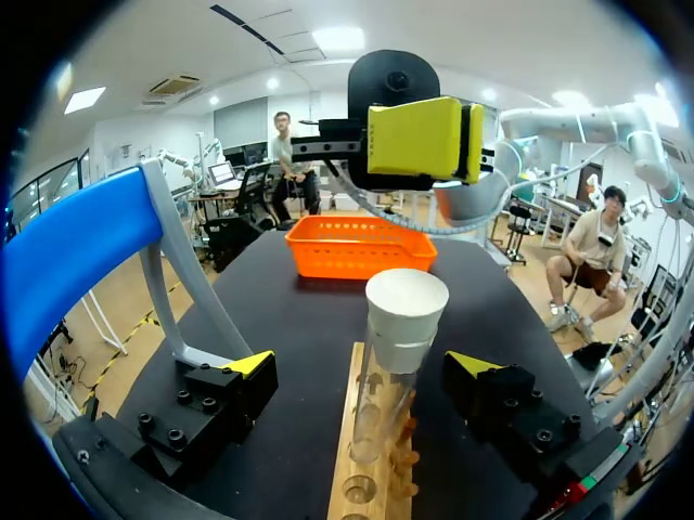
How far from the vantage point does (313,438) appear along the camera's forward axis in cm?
19.4

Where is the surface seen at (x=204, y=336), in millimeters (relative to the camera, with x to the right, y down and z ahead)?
(-249, 107, 303)

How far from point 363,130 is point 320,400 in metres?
0.27

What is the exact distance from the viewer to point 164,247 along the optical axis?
14.8 centimetres

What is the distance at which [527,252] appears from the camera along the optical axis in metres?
2.53

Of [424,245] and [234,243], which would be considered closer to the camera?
[424,245]

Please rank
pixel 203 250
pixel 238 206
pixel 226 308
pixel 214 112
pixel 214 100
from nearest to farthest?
1. pixel 226 308
2. pixel 238 206
3. pixel 203 250
4. pixel 214 100
5. pixel 214 112

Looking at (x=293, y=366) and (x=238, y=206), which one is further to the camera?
(x=238, y=206)

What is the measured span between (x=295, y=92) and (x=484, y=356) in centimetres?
581.8

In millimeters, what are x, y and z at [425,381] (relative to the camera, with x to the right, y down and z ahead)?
(87, 142, 262)

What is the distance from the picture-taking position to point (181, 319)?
1.069 feet

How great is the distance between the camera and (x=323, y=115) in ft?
13.73

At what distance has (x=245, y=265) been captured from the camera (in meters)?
0.50

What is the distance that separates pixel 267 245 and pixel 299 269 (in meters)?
0.21

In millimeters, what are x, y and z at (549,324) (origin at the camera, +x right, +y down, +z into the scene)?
(1555, 437, 1353)

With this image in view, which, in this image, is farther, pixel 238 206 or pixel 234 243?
pixel 234 243

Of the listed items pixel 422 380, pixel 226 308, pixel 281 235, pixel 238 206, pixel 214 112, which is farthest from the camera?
pixel 214 112

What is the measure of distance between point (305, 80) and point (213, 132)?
10.103 feet

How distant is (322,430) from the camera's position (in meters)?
0.20

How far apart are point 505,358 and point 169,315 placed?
1.577 feet

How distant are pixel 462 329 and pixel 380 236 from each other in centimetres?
29.8

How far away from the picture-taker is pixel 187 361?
9.62 inches

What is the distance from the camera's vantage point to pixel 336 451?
0.595ft
